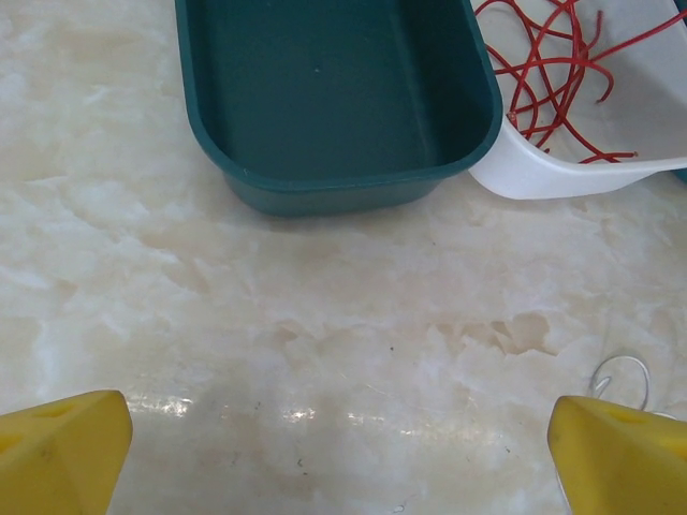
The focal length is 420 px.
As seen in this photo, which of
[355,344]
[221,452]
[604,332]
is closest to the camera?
[221,452]

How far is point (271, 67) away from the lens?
0.288 m

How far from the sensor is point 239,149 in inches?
10.41

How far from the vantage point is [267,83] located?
28.3cm

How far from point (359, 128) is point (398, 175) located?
0.311ft

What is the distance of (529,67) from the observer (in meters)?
0.318

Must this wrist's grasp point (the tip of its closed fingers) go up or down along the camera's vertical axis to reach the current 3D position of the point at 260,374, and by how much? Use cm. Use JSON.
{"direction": "down", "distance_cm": 2.8}

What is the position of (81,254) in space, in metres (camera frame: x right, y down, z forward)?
(-0.142, -0.003, 0.233)

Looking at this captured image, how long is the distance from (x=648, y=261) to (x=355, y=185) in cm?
23.9

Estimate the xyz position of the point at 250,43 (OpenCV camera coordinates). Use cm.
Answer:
(-5.9, -15.1, 29.0)

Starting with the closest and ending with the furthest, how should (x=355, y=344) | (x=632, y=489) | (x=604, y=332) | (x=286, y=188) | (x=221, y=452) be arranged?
(x=632, y=489)
(x=286, y=188)
(x=221, y=452)
(x=355, y=344)
(x=604, y=332)

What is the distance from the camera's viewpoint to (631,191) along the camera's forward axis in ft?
1.034

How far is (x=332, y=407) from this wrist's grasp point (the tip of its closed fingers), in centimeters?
14.6

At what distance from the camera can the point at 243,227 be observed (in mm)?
254

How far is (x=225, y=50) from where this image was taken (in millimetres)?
285

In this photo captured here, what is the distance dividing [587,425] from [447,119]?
227 mm

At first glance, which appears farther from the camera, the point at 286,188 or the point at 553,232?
the point at 553,232

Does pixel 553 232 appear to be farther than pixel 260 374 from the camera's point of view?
Yes

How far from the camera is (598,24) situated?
0.331 metres

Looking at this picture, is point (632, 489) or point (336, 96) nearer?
point (632, 489)

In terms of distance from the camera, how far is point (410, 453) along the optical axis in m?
0.232

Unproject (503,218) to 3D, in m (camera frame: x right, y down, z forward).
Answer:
(0.115, -0.029, 0.288)

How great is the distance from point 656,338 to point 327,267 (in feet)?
0.745

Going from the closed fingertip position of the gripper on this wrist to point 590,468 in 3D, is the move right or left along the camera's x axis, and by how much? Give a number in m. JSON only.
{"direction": "right", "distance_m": 0.048}

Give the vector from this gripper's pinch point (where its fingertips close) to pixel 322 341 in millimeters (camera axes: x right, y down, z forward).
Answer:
(-9, 12, 148)

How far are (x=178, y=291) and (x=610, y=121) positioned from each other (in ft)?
1.101

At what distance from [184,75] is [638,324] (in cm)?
31.7
